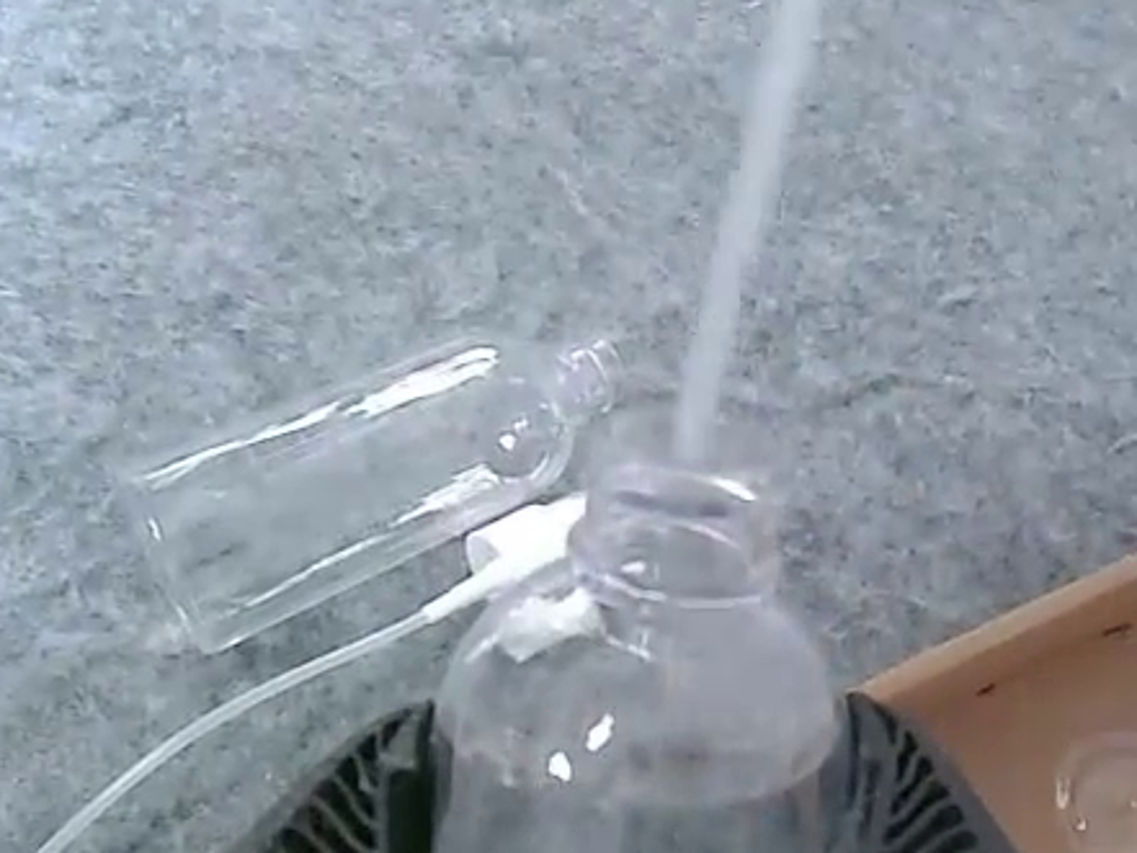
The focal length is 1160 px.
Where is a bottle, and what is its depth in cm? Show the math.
Position in the image: (264, 516)
Opposite edges: (153, 567), (618, 376)
Apparent size = √((618 - 153)² + (567 - 376)²) = 503 px
Actual size ≈ 12.0 cm
Depth = focal length · actual size / apparent size = 1160 · 12.0 / 503 = 27.7 cm
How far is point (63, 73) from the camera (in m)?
0.32
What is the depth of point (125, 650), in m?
0.26
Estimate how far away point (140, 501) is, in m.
0.27
